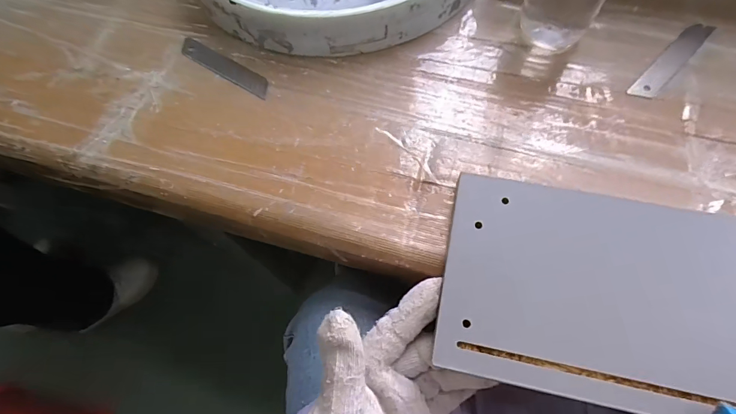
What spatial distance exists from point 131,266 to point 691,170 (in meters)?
1.069

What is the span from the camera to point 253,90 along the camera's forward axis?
323 millimetres

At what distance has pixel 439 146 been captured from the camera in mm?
297

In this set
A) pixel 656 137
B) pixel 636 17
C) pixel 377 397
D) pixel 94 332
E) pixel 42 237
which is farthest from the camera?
pixel 94 332

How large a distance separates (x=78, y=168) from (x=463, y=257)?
29.9 cm

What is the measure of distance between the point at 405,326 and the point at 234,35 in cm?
28.6

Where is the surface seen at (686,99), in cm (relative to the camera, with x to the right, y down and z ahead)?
(24.7, -8.3, 30.3)

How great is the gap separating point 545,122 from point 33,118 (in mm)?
415

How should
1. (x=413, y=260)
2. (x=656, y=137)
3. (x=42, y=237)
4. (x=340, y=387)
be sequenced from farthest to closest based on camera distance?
1. (x=42, y=237)
2. (x=656, y=137)
3. (x=413, y=260)
4. (x=340, y=387)

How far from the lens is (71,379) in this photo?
2.847ft

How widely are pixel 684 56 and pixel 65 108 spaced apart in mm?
511

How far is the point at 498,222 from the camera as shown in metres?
0.258

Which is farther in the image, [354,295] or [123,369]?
[123,369]

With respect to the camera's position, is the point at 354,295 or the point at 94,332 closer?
the point at 354,295

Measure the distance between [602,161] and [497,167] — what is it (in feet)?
0.254

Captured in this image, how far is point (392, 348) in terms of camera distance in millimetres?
241

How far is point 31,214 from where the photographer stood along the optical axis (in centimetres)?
77.5

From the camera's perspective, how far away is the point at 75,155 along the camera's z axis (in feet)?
1.003

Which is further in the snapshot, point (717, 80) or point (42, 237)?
point (42, 237)

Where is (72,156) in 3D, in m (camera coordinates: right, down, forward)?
(-0.230, -0.039, 0.305)

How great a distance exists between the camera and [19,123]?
0.322m

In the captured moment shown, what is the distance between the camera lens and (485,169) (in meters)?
0.287

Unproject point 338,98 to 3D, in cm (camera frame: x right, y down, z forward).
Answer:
(-2.4, -8.8, 31.7)
